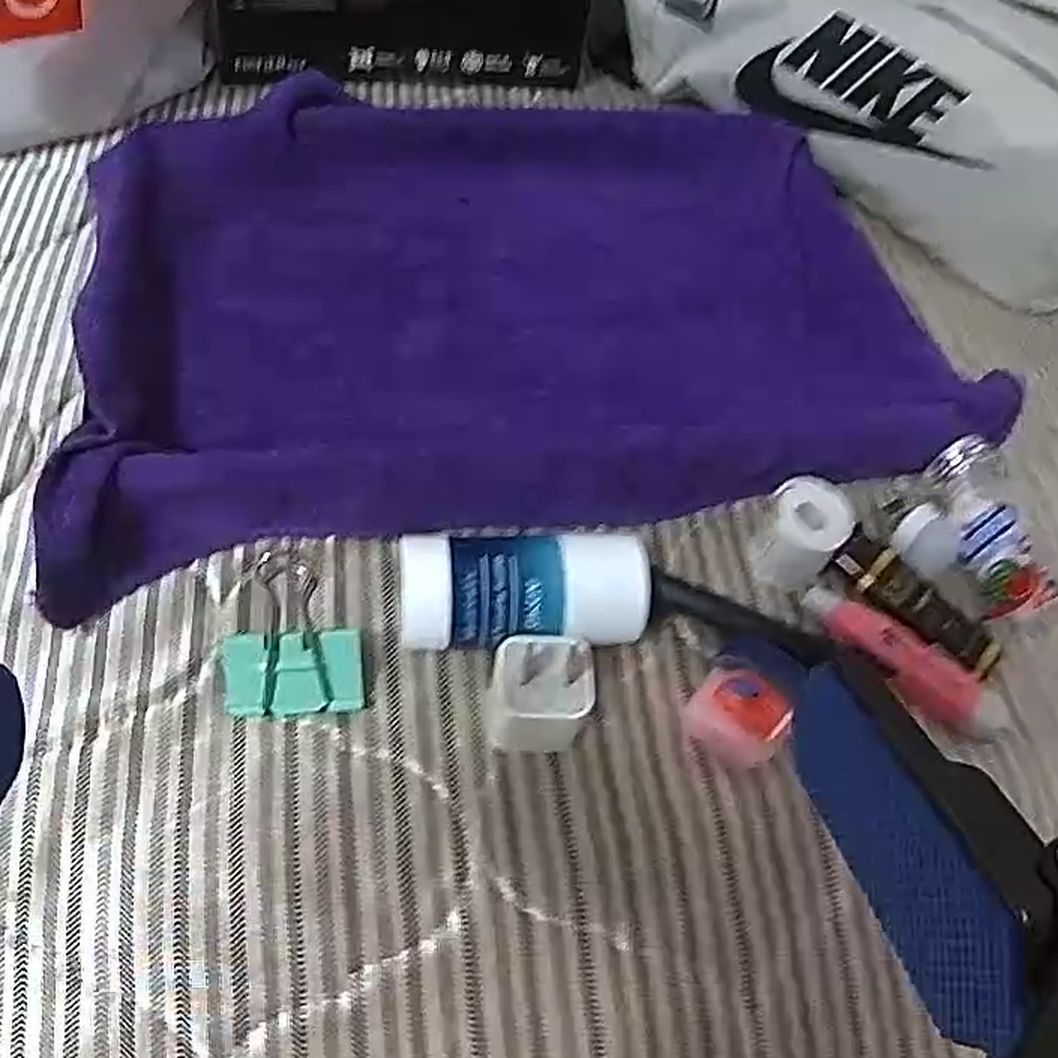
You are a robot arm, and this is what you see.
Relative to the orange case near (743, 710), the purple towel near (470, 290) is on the left in the image.
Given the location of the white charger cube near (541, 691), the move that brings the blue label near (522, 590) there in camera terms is 4 mm to the right, 26 mm down and 16 mm back.
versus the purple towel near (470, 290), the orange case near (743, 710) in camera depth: closer
